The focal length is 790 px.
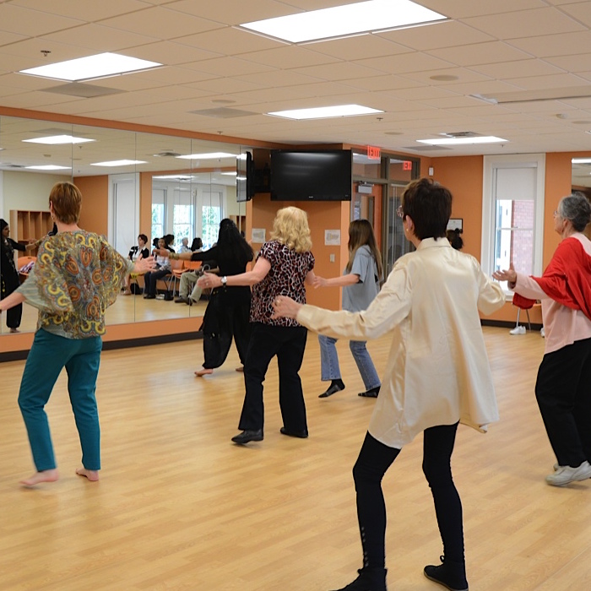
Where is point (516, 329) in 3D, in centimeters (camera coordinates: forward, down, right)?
(1256, 54, 352)

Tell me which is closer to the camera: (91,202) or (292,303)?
(292,303)

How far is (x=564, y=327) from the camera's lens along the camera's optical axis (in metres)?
4.36

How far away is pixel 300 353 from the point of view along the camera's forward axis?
5242mm

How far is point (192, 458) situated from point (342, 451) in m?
0.99

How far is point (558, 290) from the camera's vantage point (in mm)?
4234

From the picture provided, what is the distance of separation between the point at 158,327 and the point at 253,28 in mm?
5905

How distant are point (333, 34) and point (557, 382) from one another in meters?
2.81

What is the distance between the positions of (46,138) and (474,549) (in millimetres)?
7464

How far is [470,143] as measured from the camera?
12000 millimetres

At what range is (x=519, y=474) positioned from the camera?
4.78m

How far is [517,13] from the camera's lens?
490 cm

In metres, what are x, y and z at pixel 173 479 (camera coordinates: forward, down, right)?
(4.55, 1.06, -0.70)

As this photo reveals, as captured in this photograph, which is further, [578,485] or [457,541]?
[578,485]

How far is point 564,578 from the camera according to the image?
327cm

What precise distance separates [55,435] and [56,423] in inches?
14.2

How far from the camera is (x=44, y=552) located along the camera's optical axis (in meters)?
3.43

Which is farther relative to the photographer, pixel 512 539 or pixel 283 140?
pixel 283 140

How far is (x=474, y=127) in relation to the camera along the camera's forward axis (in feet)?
33.8

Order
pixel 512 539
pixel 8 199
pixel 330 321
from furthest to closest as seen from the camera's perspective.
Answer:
1. pixel 8 199
2. pixel 512 539
3. pixel 330 321

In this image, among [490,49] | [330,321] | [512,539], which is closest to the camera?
[330,321]

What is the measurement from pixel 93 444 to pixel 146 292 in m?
6.36

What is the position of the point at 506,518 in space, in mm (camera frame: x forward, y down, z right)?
(3980, 1128, 1068)
